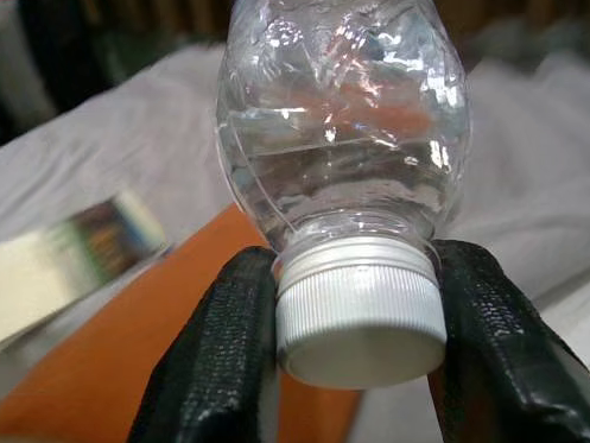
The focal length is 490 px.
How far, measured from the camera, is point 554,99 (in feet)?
2.787

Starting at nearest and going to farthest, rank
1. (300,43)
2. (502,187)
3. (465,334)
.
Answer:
(465,334) < (300,43) < (502,187)

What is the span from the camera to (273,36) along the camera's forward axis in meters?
0.116

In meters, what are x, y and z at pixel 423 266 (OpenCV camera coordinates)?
(0.020, 0.007, 0.075)

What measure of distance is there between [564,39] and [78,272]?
3.253 feet

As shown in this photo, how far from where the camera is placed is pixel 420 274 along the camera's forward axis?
0.239 ft

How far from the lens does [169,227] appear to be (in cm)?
71.3

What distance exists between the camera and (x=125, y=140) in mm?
957

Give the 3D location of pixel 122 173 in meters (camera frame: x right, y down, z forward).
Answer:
(-0.301, -0.083, 0.862)

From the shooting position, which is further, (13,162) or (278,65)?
(13,162)

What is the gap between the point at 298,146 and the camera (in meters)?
0.100

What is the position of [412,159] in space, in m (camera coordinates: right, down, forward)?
(0.023, -0.012, 0.095)

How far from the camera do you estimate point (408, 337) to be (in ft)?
0.227

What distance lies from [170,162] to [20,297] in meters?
0.335

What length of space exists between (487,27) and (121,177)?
76.9 cm

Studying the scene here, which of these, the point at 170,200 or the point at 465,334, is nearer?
the point at 465,334

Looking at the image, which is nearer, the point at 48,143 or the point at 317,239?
the point at 317,239

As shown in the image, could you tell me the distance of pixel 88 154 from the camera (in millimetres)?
935

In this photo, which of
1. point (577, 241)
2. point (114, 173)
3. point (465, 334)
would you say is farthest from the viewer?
point (114, 173)

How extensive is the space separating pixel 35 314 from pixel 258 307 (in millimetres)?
641

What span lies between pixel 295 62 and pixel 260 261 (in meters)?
0.048

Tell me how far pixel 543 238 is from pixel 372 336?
47.8cm

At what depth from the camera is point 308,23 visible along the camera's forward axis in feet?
0.364
